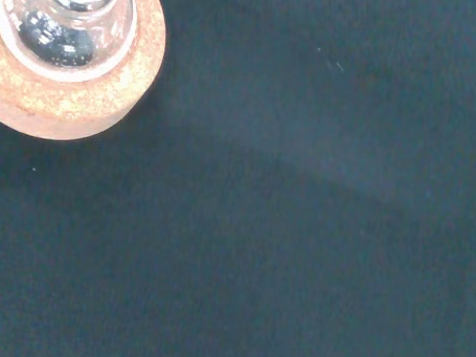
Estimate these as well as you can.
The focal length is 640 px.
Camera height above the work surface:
26.2 cm
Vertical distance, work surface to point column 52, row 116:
2.5 cm
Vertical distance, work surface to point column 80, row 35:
4.1 cm
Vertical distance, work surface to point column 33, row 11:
4.0 cm
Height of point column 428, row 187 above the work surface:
0.0 cm
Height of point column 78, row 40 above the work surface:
4.0 cm
